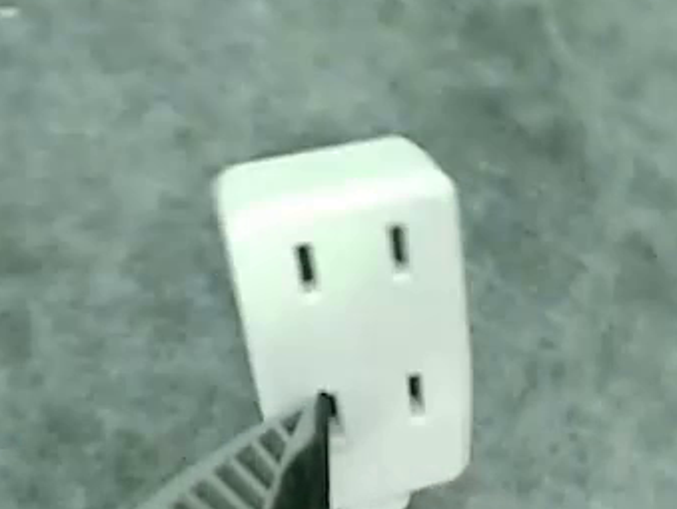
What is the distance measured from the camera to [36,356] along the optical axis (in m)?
0.12

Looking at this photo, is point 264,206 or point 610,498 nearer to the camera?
point 264,206

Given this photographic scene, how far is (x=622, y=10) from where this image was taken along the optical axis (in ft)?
0.45

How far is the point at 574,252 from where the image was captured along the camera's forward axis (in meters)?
0.15

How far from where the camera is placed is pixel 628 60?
14.0 centimetres

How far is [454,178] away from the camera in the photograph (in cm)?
13.5

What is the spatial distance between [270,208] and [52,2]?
0.04 metres

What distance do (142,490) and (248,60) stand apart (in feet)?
0.20

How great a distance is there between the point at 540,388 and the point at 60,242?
8.0 centimetres

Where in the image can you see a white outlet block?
[348, 318]

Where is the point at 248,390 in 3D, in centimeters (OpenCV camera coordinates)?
(-1.3, 2.0, 13.1)

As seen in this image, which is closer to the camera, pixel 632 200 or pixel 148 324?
pixel 148 324

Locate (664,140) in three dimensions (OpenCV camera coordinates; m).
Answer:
(0.054, -0.019, 0.147)

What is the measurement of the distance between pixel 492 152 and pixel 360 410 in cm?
4.3

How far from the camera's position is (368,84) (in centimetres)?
12.6

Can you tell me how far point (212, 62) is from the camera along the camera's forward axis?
0.12 metres

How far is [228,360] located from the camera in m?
0.13

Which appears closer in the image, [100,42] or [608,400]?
[100,42]
